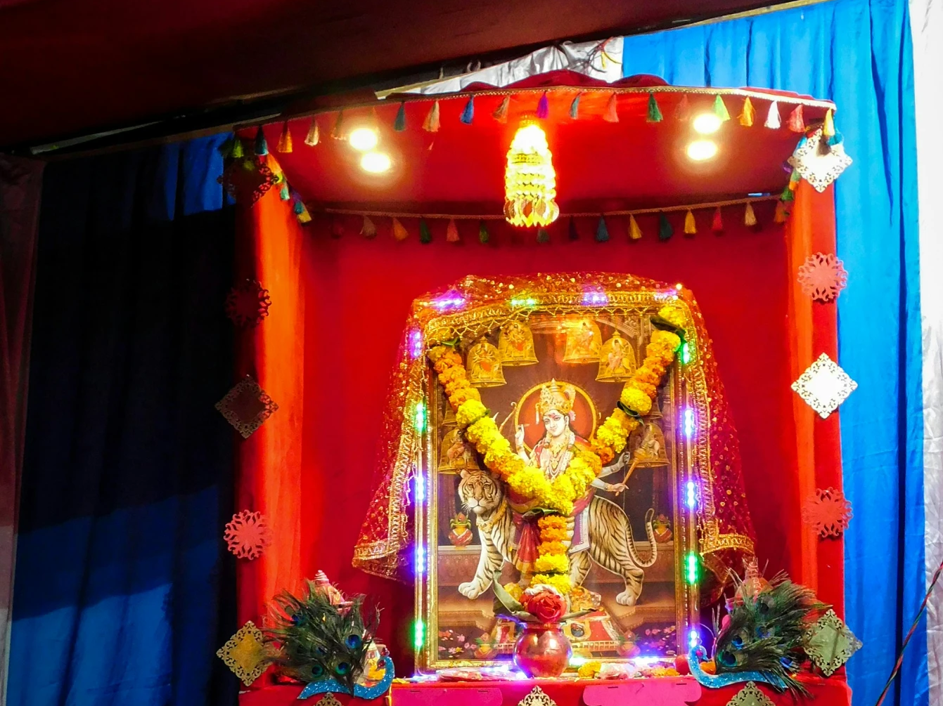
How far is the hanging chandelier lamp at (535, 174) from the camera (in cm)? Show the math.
Edge pixels: (531, 122), (531, 226)
True size: about 36.7 cm
Size in pixels = 226 - 122 = 104 px
Focal length: about 1310 px
Distance = focal length * true size / size in pixels = 1310 * 36.7 / 104 = 462.3 cm
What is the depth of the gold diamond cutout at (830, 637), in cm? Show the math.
Edge pixels: (813, 625), (845, 663)
True size: about 16.6 cm
Size in pixels = sqrt((845 - 813)^2 + (663 - 625)^2) = 50 px
Distance = focal length * true size / size in pixels = 1310 * 16.6 / 50 = 434.9 cm
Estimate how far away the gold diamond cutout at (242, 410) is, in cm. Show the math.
Edge pixels: (229, 424), (264, 390)
True size: about 17.4 cm
Size in pixels = sqrt((264 - 229)^2 + (424 - 390)^2) = 49 px
Distance = focal length * true size / size in pixels = 1310 * 17.4 / 49 = 465.2 cm
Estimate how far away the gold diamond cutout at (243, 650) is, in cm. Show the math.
Edge pixels: (226, 666), (262, 630)
True size: about 17.3 cm
Size in pixels = sqrt((262 - 226)^2 + (666 - 630)^2) = 51 px
Distance = focal length * true size / size in pixels = 1310 * 17.3 / 51 = 444.4 cm
